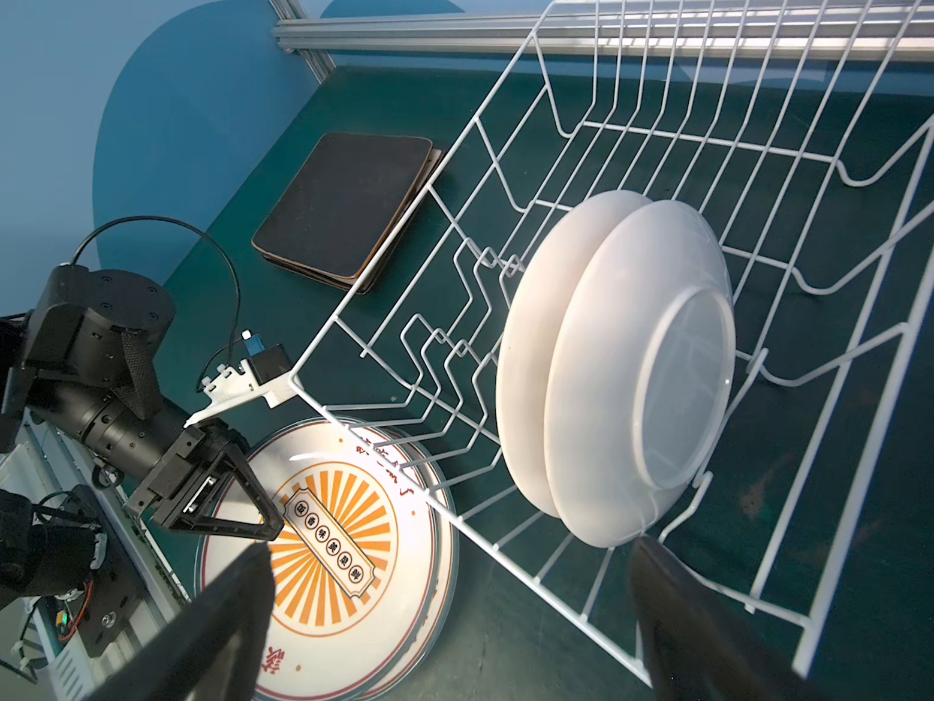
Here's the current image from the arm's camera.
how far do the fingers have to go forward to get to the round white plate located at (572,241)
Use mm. 142 mm.
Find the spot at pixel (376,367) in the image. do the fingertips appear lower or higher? Lower.
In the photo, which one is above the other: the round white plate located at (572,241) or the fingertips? The round white plate located at (572,241).
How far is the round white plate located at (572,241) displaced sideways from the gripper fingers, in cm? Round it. 7 cm right.
